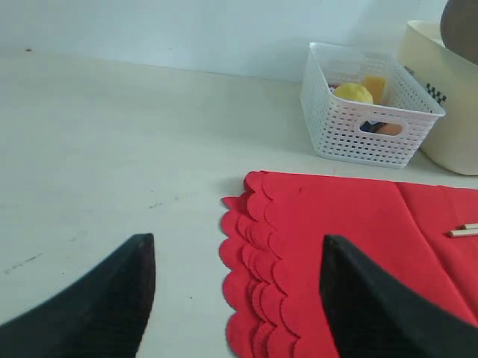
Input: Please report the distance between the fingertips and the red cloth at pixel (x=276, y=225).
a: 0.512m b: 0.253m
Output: b
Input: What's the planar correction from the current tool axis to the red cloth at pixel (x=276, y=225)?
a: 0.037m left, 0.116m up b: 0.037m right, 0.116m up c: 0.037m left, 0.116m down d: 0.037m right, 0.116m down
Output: d
